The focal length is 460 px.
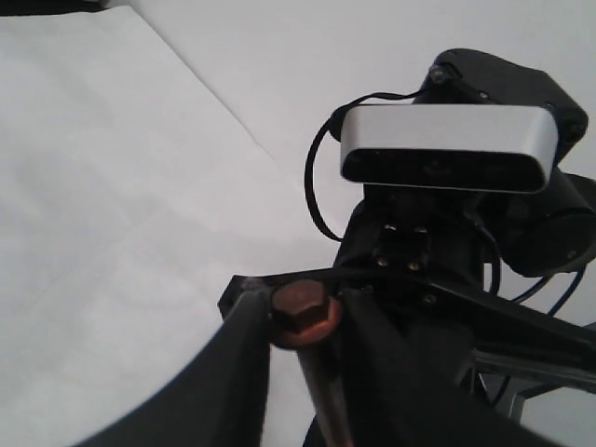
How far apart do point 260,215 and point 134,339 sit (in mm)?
288

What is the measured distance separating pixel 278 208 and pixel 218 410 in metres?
0.655

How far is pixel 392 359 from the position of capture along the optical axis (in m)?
0.083

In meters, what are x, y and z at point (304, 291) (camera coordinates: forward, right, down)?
(0.111, 0.002, 0.021)

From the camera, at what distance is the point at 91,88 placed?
58.9cm

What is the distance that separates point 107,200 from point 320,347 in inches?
17.48

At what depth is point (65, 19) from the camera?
25.03 inches

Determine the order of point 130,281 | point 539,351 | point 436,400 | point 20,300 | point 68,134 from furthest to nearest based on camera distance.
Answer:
point 68,134
point 130,281
point 20,300
point 539,351
point 436,400

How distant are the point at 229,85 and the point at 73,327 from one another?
1.617 ft

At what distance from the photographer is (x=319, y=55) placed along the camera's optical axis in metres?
0.706

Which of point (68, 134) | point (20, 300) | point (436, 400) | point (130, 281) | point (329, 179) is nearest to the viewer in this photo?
point (436, 400)

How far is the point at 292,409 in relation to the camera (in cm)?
50.3

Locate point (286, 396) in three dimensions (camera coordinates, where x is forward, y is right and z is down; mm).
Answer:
(508, -14, 211)

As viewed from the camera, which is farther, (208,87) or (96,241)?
(208,87)

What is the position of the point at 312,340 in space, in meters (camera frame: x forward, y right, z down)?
(0.106, 0.003, 0.032)

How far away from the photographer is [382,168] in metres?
0.186

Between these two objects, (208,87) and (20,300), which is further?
(208,87)

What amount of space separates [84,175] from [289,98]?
1.177 ft

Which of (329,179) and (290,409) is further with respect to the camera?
(329,179)

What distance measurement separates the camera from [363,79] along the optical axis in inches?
27.48

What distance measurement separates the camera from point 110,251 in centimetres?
46.2

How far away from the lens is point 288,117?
761 mm
